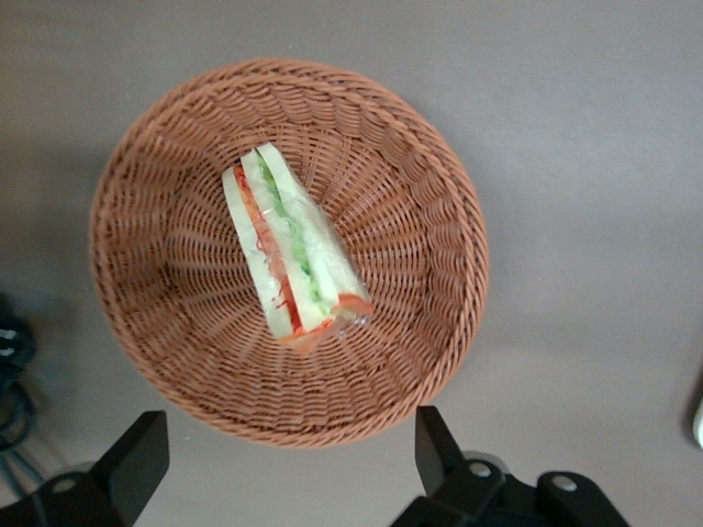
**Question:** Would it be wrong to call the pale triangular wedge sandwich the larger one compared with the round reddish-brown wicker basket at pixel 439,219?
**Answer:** Yes.

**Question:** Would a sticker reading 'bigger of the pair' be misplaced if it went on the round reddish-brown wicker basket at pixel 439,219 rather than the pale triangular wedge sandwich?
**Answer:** No.

